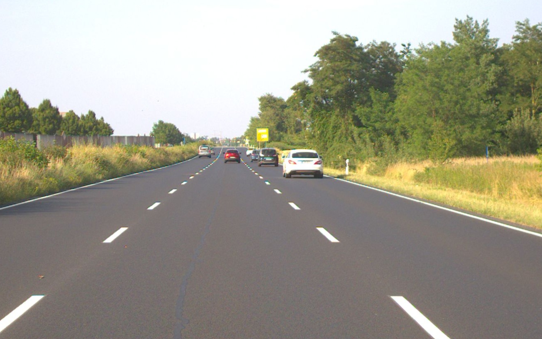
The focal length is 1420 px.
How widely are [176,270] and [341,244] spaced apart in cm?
515

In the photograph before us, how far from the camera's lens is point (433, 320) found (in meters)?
12.4

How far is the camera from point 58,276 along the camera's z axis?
16.4 m

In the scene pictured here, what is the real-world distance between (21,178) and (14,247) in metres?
19.1

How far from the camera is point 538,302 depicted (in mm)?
14170

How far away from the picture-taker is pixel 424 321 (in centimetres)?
1244

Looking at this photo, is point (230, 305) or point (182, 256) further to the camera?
point (182, 256)

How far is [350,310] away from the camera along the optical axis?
13.3 meters

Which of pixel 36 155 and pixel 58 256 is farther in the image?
pixel 36 155

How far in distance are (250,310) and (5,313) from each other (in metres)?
2.24

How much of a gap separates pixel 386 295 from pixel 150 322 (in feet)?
10.8

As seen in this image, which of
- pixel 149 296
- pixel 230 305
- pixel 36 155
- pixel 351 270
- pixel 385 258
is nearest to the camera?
pixel 230 305

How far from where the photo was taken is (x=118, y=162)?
235ft

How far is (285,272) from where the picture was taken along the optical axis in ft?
55.0

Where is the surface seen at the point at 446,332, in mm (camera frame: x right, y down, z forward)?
(1443, 1330, 11712)

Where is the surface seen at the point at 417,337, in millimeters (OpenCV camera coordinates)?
(1178, 1342, 11467)

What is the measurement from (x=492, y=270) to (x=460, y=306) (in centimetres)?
398

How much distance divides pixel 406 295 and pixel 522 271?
320 cm

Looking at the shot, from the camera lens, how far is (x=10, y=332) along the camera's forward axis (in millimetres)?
11451

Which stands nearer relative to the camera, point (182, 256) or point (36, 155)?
point (182, 256)

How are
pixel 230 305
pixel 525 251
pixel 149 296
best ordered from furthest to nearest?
pixel 525 251, pixel 149 296, pixel 230 305

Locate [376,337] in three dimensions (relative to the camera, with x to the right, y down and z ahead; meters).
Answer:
(0.85, 1.34, 11.50)

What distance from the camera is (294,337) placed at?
37.7 feet
